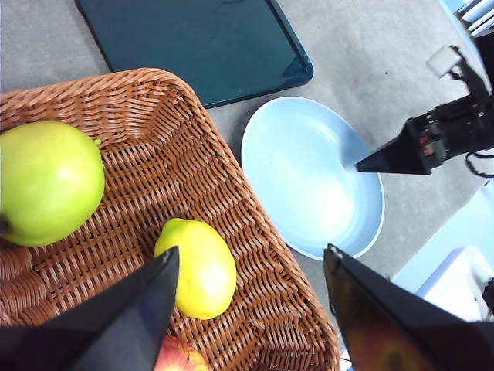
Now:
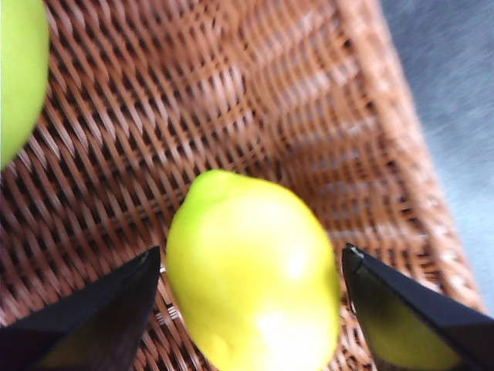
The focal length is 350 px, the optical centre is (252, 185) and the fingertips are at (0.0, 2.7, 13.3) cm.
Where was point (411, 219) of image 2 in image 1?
[261, 233]
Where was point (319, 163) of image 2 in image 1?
[221, 218]
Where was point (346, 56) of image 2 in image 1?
[223, 170]
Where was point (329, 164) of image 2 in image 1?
[225, 217]
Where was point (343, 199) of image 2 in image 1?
[234, 232]
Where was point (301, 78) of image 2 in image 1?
[206, 181]
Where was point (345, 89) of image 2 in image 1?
[225, 183]
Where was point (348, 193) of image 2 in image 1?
[235, 229]
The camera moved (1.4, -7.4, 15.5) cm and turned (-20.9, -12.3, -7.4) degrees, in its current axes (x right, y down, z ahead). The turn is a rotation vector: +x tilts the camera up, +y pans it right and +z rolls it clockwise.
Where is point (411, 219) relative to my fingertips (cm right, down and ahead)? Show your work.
Same point in image 1: (261, 233)
Lens distortion: small
With the camera's turn undone = (261, 233) rotated by (20.9, 12.3, 7.4) degrees = (341, 109)
Disparity in y = 109 − 219 = -110 px
Pixels from centre = 109 − 185 = -76 px
Depth = (focal length × move down − pixels from centre × move ahead) ÷ disparity = (350 × (-7.4) − (-76) × 15.5) ÷ (-110) = (-2590 − (-1178)) ÷ (-110) = -1412 ÷ (-110) = 12.8 cm
Right of the camera = (x − centre x) × depth ÷ focal length = (411 − 252) × 12.8 ÷ 350 = 5.8 cm
Down from the camera = (y − centre y) × depth ÷ focal length = (219 − 185) × 12.8 ÷ 350 = 1.2 cm
From the fingertips = (right, down, depth) − fingertips = (5.8, 1.2, 12.8) − (0.0, 2.7, 13.3) = (5.8, -1.5, -0.5) cm
Is that point where the fingertips would close? no
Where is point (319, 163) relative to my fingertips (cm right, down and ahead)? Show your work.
Same point in image 1: (221, 218)
Lens distortion: small
With the camera's turn undone = (221, 218) rotated by (20.9, 12.3, 7.4) degrees = (302, 88)
Disparity in y = 88 − 163 = -75 px
Pixels from centre = 88 − 185 = -97 px
Depth = (focal length × move down − pixels from centre × move ahead) ÷ disparity = (350 × (-7.4) − (-97) × 15.5) ÷ (-75) = (-2590 − (-1503.5)) ÷ (-75) = -1086.5 ÷ (-75) = 14.5 cm
Right of the camera = (x − centre x) × depth ÷ focal length = (319 − 252) × 14.5 ÷ 350 = 2.8 cm
Down from the camera = (y − centre y) × depth ÷ focal length = (163 − 185) × 14.5 ÷ 350 = -0.9 cm
From the fingertips = (right, down, depth) − fingertips = (2.8, -0.9, 14.5) − (0.0, 2.7, 13.3) = (2.8, -3.6, 1.2) cm
Is that point where the fingertips would close? no
